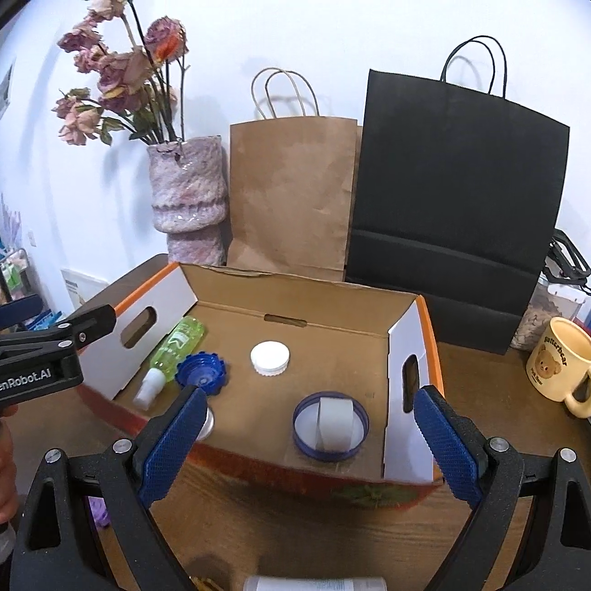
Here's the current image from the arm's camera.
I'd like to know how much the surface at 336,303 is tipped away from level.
89 deg
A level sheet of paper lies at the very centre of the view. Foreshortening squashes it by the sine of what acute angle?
31 deg
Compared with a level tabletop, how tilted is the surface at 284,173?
82 deg
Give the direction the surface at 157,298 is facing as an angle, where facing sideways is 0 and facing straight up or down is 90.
17 deg
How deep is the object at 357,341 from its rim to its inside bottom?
7 cm
